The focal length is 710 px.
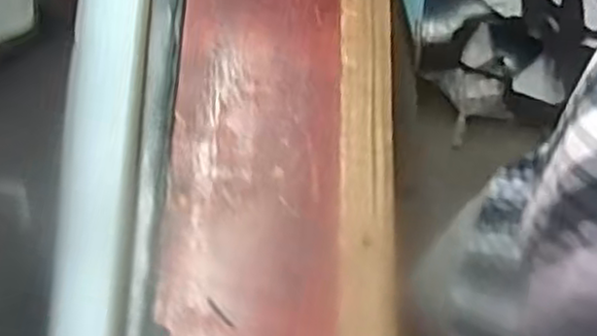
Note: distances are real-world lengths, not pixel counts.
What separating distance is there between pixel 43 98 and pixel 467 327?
1.115 ft

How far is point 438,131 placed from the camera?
1359mm

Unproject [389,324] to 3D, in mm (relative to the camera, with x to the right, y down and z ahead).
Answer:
(51, 90, 410)

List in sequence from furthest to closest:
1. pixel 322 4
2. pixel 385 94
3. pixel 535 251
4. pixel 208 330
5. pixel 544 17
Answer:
1. pixel 544 17
2. pixel 322 4
3. pixel 385 94
4. pixel 208 330
5. pixel 535 251

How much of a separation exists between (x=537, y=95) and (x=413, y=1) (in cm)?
28.1

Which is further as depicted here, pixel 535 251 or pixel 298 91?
pixel 298 91

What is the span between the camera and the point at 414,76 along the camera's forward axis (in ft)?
4.446

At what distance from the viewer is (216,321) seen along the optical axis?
0.419m

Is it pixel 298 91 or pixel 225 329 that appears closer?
pixel 225 329

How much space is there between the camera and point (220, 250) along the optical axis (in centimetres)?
43.4

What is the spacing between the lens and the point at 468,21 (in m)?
1.307

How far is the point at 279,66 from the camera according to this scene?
49.3 cm

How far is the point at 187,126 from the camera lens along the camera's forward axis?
463 mm

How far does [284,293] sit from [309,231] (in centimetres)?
4.2

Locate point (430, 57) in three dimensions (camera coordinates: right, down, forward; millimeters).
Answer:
(244, -207, 1367)

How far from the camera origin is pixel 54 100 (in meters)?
0.414

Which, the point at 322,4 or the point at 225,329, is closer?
the point at 225,329

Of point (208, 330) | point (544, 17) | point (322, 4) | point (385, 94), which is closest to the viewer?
point (208, 330)

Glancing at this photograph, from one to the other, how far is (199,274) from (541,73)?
3.472ft

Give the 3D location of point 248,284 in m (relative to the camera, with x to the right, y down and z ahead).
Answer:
(-0.031, 0.071, 0.429)

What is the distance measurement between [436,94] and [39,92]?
41.31 inches

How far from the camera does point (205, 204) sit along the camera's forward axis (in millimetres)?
444

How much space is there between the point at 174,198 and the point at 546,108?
3.512 ft
